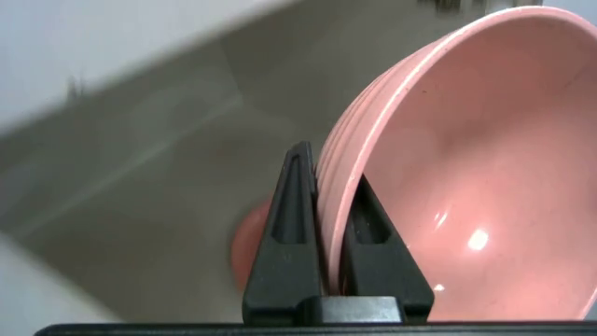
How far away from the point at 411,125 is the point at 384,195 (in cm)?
3.5

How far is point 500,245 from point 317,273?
0.421 feet

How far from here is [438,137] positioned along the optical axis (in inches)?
5.87

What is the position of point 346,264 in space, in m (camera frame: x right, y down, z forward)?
(0.012, 0.022, 0.074)

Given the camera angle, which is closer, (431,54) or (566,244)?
(431,54)

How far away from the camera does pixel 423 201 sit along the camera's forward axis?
156mm

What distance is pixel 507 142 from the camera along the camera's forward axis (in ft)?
0.48

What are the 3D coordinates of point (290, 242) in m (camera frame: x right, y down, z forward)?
(-0.002, 0.017, 0.078)

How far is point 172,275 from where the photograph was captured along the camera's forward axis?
0.34 metres

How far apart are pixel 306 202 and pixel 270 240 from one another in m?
0.02

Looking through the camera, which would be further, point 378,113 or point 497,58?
point 497,58

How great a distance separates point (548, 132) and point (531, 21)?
2.52 inches

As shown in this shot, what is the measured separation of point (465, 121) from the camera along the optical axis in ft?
0.47

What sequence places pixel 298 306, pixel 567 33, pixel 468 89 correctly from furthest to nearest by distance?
pixel 468 89
pixel 567 33
pixel 298 306

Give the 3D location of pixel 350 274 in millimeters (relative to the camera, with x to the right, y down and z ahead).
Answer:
(12, 23, 69)

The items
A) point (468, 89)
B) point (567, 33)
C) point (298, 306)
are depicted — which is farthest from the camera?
point (468, 89)

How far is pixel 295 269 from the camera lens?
0.224ft

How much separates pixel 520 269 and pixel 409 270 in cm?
11.6

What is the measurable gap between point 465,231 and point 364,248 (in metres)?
0.11

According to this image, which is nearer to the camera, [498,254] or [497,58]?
[497,58]

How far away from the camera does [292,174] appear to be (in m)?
0.10

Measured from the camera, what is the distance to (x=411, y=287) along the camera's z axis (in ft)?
0.21

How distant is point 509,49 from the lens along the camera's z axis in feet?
0.36
